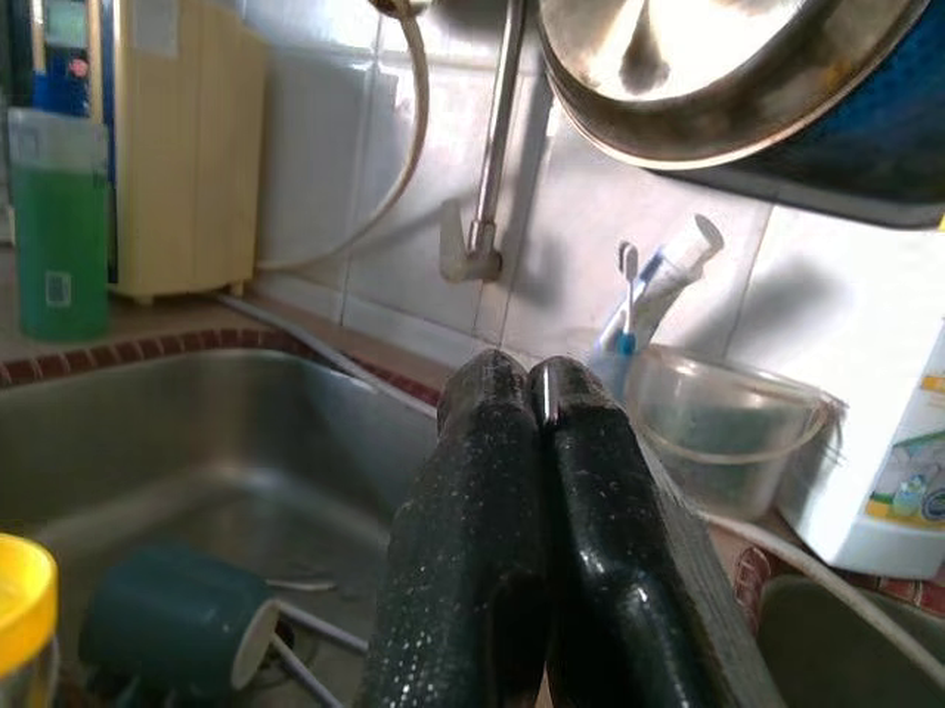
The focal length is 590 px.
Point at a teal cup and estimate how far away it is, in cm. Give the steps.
Position in the image: (179, 620)
Opposite edges: (96, 592), (266, 651)
Size in the image = √((266 − 96)² + (651 − 592)²) = 180 px
Actual size ≈ 11.4 cm
Depth = focal length × actual size / size in the image = 590 × 11.4 / 180 = 37.4 cm
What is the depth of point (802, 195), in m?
0.42
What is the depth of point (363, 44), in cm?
59.6
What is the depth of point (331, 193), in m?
0.64
